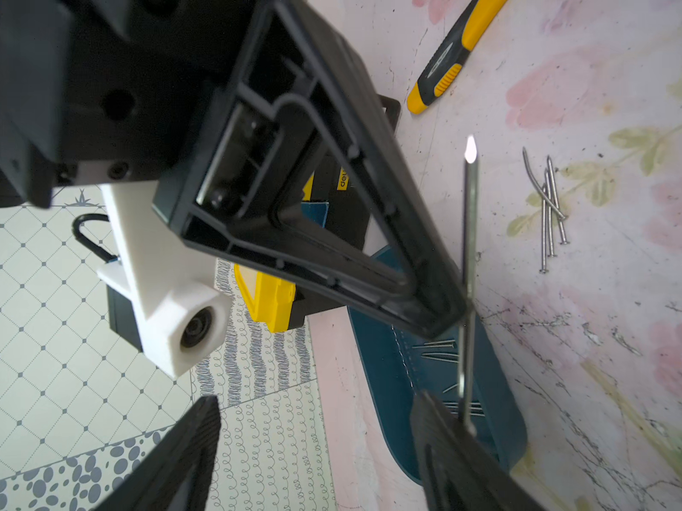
the spot at pixel x=193, y=460 camera distance: 7.7 cm.
range to the spot at pixel x=151, y=468: 6.3 cm.
straight-line distance the spot at pixel x=603, y=276 to the spot at pixel x=585, y=143: 10.2 cm.
estimated depth of the spot at pixel x=603, y=276: 25.0 cm.
the spot at pixel x=351, y=172 compared to the spot at pixel x=585, y=143, nearer: The spot at pixel x=351, y=172.
